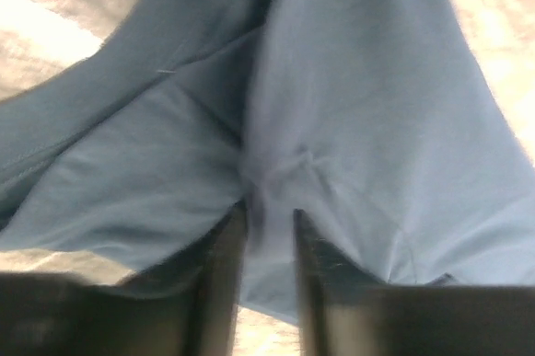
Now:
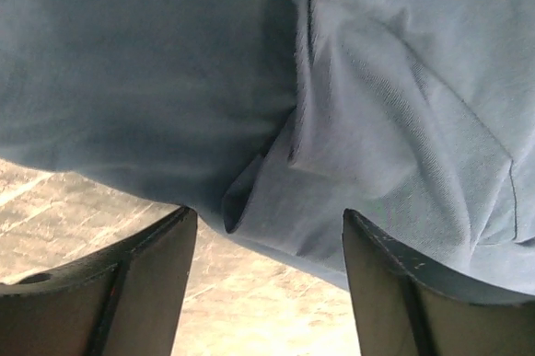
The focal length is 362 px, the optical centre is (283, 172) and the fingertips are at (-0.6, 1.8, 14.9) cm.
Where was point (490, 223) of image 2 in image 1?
[396, 272]
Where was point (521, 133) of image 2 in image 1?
[402, 213]
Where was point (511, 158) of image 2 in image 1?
[399, 228]
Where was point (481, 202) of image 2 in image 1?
[384, 258]
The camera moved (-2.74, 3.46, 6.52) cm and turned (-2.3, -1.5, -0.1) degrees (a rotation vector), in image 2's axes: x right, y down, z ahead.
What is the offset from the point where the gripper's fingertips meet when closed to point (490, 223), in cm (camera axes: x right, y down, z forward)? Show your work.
In image 1: (396, 272)
Lens distortion: small
With the camera's turn undone = (396, 272) rotated by (2.3, 1.5, 0.1) degrees = (405, 258)
Parallax in x = 405 − 490 = -85 px
Pixels from centre = 405 − 283 = 122 px
Depth = (focal length × move right − pixels from centre × move ahead) / parallax = (362 × (-2.74) − 122 × 6.52) / (-85) = (-991.88 − 795.44) / (-85) = -1787.32 / (-85) = 21.0 cm
Right of the camera = (x − centre x) × depth / focal length = (490 − 283) × 21.0 / 362 = 12.0 cm
Down from the camera = (y − centre y) × depth / focal length = (223 − 172) × 21.0 / 362 = 3.0 cm
Offset = (right, down, depth) − fingertips = (12.0, 3.0, 21.0) − (-0.6, 1.8, 14.9) = (12.6, 1.2, 6.1) cm
Would the fingertips close on that exact spot? no
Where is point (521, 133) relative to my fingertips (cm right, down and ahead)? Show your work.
In image 1: (402, 213)
Lens distortion: small
With the camera's turn undone = (402, 213) rotated by (2.3, 1.5, 0.1) degrees = (412, 199)
Parallax in x = 412 − 521 = -109 px
Pixels from centre = 412 − 283 = 129 px
Depth = (focal length × move right − pixels from centre × move ahead) / parallax = (362 × (-2.74) − 129 × 6.52) / (-109) = (-991.88 − 841.08) / (-109) = -1832.96 / (-109) = 16.8 cm
Right of the camera ≈ 11.2 cm
Down from the camera ≈ -1.8 cm
Offset = (right, down, depth) − fingertips = (11.2, -1.8, 16.8) − (-0.6, 1.8, 14.9) = (11.8, -3.6, 1.9) cm
Would the fingertips close on that exact spot? no
